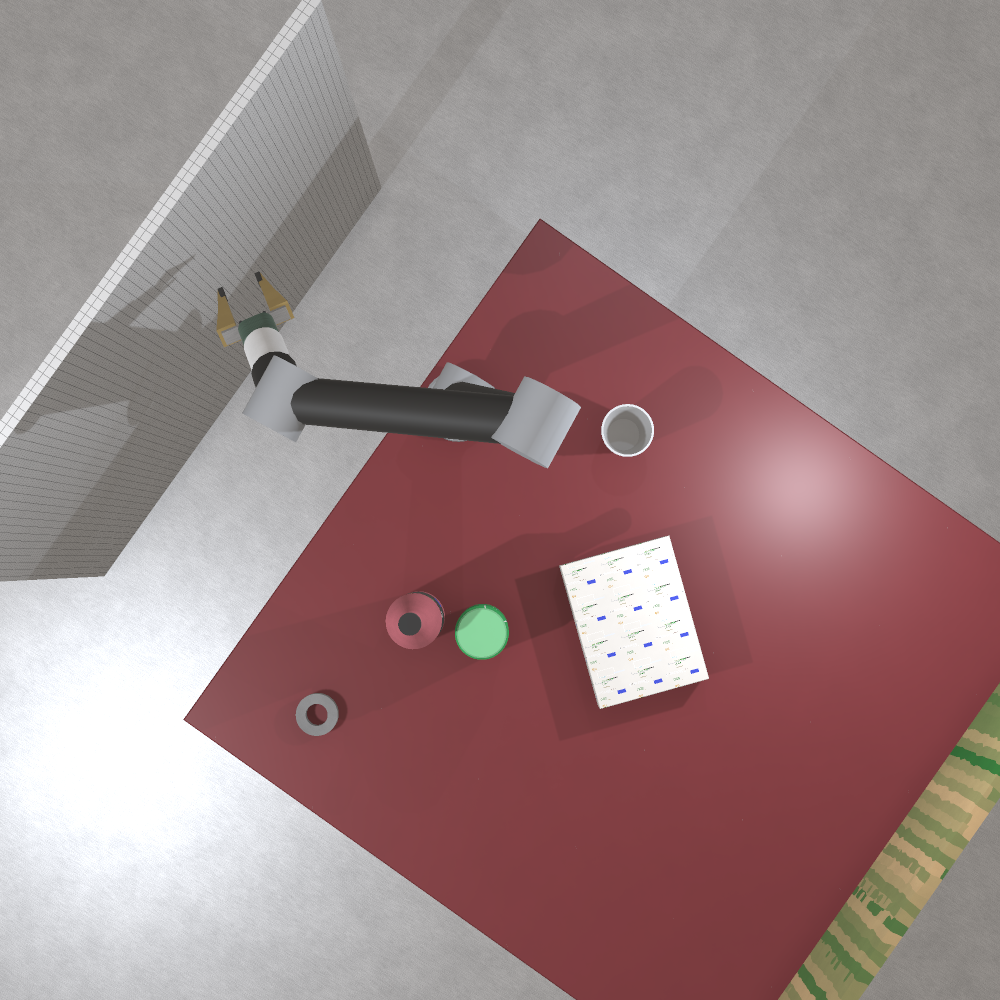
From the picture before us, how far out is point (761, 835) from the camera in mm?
2885

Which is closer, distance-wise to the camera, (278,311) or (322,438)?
(278,311)

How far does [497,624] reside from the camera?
9.063 ft

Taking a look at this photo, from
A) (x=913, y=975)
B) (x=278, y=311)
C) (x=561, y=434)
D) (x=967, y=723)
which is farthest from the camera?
(x=913, y=975)

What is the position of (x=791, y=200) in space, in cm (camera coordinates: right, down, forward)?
(56.4, -58.0, 383.6)

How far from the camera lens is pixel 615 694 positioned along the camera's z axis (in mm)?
2826

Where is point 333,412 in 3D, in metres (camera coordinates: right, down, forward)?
(-0.207, -0.109, 2.462)

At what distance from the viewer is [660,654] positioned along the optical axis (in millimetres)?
2828

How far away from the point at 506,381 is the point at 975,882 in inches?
61.46

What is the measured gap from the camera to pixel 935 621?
9.493 ft

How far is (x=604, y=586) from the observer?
283.1 centimetres

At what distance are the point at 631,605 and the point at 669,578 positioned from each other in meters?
0.067

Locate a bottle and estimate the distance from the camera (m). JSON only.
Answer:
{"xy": [415, 620], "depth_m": 2.593}

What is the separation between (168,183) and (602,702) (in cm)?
156.7

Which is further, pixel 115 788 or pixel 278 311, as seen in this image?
pixel 115 788

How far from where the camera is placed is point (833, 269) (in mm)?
3833

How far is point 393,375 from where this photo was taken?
150.65 inches

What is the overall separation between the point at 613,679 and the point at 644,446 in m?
0.335
